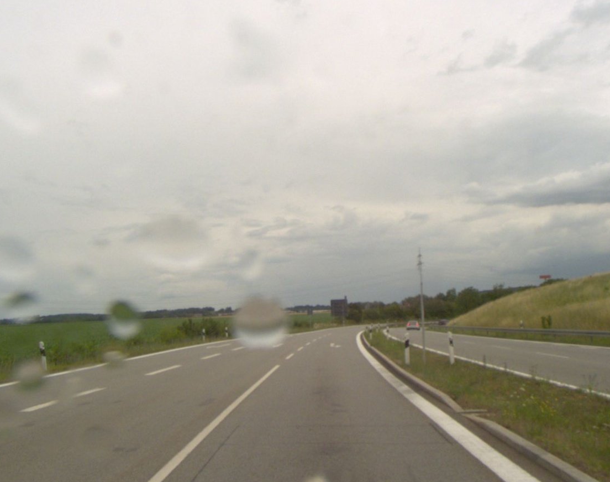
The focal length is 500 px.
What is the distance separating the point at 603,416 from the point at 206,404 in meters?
6.88

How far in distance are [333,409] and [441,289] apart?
9.08m

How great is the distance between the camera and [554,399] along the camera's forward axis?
8.77 m

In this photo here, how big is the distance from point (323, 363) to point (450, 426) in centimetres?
1092

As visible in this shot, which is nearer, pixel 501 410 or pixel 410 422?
pixel 410 422

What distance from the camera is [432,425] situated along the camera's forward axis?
7.24 metres

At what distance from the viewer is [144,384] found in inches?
498

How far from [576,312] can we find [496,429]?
38.0 metres

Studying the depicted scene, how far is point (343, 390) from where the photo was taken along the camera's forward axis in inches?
438

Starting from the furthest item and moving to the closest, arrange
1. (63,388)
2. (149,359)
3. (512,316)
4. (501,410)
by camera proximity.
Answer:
(512,316)
(149,359)
(63,388)
(501,410)

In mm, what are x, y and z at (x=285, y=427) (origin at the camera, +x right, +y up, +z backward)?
(-300, -2849, -7344)

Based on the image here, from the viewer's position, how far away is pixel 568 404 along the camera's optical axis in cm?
824

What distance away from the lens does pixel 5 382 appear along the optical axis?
1412 cm

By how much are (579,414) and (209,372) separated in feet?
35.5

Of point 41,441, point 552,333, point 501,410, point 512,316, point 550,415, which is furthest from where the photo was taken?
point 512,316

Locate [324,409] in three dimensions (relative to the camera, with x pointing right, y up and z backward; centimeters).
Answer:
(35, -307, -879)

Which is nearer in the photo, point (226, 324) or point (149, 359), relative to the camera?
point (149, 359)

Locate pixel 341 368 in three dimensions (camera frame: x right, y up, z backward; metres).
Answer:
(1.21, -4.21, -16.07)

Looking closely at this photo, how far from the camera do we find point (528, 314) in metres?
46.2

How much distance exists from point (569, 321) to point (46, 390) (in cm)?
3618

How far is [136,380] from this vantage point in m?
13.9

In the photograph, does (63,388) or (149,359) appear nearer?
(63,388)

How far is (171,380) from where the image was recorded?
13.7m
